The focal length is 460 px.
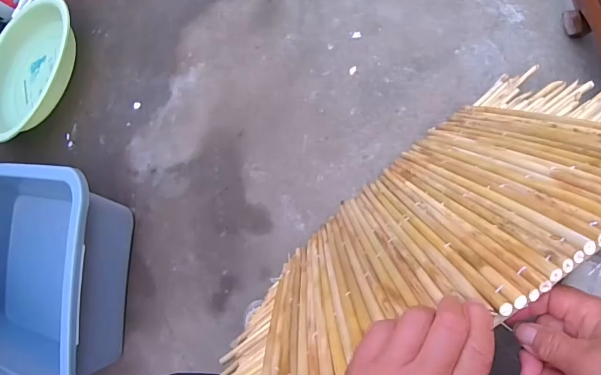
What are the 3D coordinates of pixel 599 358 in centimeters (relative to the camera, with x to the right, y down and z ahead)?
(16.2, 9.3, 20.2)

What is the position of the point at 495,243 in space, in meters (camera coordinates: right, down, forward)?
(0.138, 0.039, 0.308)

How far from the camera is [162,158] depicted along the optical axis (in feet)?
2.893

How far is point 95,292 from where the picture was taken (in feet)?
2.420

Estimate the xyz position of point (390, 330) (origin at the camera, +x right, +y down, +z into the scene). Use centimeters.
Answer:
(4.7, 7.6, 23.6)

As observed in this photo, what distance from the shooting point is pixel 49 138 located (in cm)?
101.8

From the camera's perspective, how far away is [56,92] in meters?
0.970

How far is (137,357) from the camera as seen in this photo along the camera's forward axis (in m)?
0.833

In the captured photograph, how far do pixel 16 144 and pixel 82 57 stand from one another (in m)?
0.280

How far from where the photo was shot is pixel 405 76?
75.3cm

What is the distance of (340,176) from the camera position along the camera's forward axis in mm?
754

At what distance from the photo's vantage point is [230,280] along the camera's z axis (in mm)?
791

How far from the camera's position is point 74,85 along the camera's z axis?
101.5 cm
